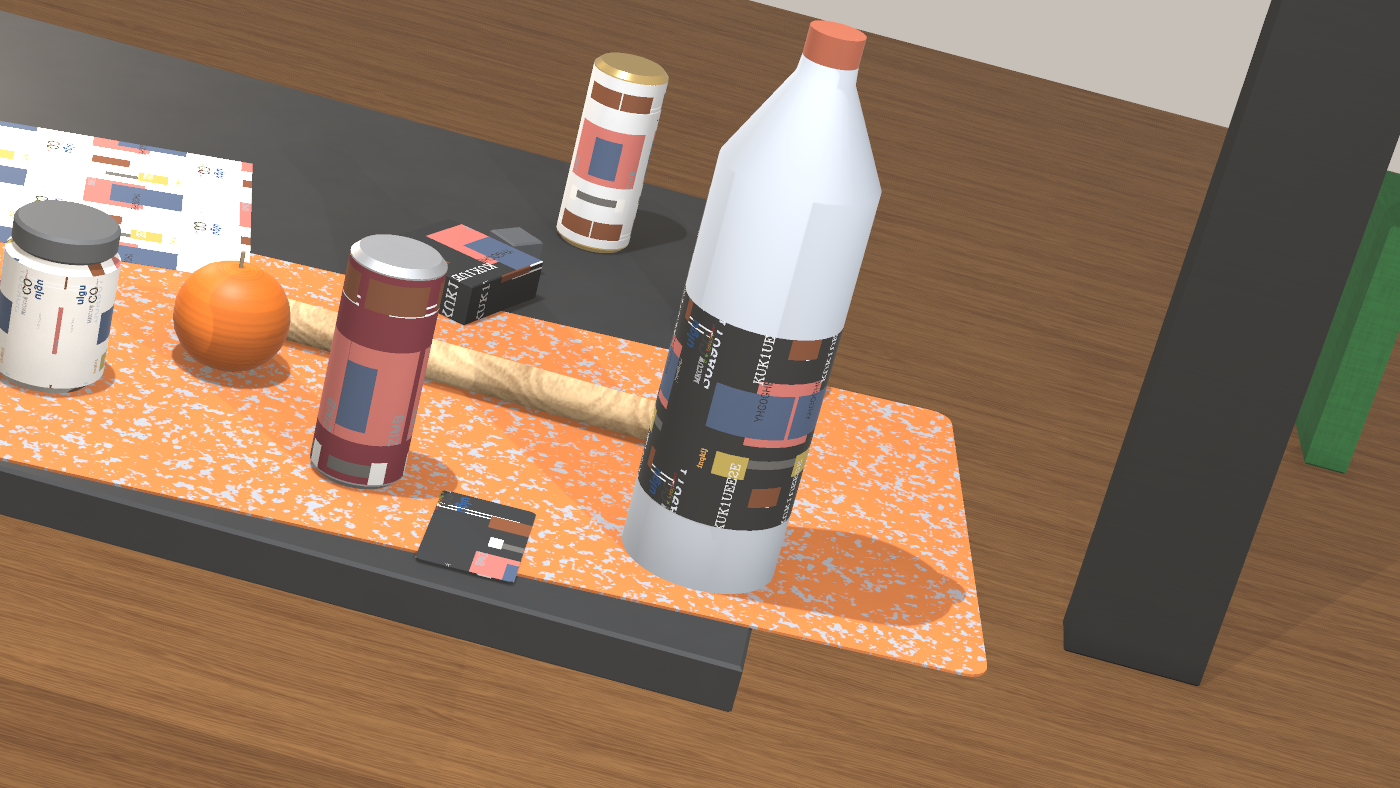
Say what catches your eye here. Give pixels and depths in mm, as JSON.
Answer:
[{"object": "bottle", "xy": [758, 328], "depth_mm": 1376}, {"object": "jar", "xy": [58, 295], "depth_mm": 1438}]

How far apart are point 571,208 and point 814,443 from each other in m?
0.307

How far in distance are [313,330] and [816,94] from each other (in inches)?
15.52

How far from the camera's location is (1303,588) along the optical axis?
3.829 meters

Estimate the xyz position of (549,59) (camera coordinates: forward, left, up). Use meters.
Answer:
(5.272, 0.301, 0.669)

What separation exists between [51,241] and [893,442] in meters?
0.551

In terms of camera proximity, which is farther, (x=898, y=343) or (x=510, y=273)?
(x=898, y=343)

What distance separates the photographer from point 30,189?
5.650 feet

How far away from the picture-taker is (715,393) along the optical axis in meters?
1.394

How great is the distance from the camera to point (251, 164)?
185.6 cm

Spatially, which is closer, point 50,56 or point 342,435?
point 342,435

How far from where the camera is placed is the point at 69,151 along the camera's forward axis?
1.798 m

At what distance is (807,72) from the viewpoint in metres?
1.353

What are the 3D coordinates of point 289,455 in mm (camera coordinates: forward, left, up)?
(1469, 229, -34)

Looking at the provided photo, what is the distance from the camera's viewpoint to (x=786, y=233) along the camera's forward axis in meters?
1.354

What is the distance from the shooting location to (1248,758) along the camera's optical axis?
10.905 feet

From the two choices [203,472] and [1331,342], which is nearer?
[203,472]

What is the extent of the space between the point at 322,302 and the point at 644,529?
1.100 feet
